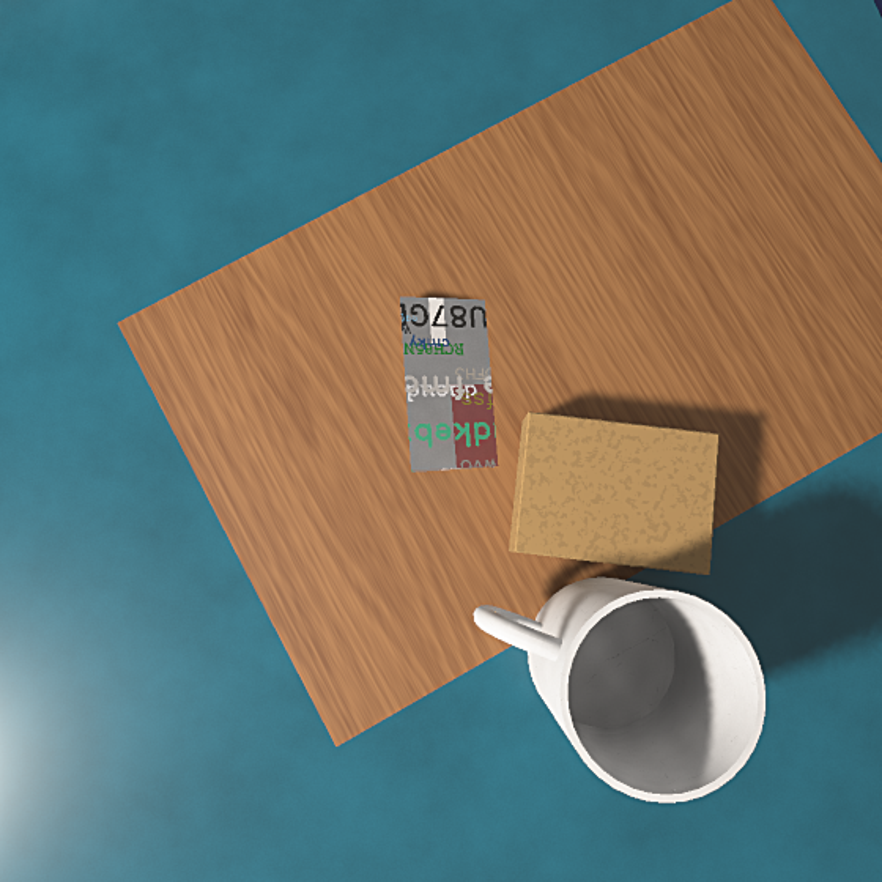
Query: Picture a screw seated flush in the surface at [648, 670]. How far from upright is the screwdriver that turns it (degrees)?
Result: 0
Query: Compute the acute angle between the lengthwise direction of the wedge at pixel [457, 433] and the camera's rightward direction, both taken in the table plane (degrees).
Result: 86
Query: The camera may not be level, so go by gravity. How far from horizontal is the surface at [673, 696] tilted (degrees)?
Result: 89
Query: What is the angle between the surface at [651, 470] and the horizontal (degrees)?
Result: 0
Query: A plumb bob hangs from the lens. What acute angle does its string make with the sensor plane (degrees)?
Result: 82
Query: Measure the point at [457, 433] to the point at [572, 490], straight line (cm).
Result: 7
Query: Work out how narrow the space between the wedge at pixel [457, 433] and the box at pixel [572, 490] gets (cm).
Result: 1
